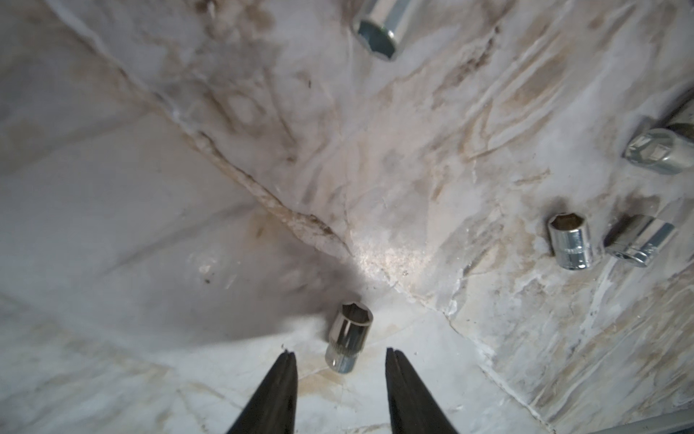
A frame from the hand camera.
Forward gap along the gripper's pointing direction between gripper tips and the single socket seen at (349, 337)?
The single socket seen at (349, 337): 0.006 m.
